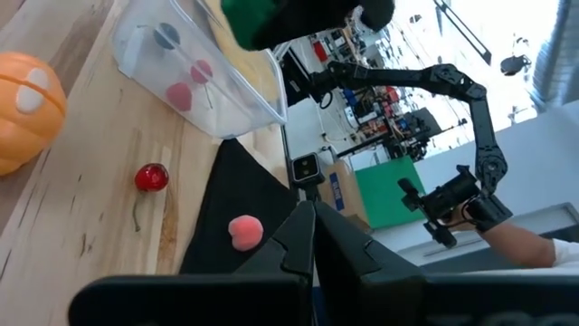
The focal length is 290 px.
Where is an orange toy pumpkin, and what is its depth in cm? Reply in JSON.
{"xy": [33, 98], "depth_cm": 14.5}
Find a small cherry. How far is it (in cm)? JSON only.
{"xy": [151, 177], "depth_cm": 21.4}
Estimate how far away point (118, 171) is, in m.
0.210
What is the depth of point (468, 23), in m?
3.253
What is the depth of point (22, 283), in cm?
14.0
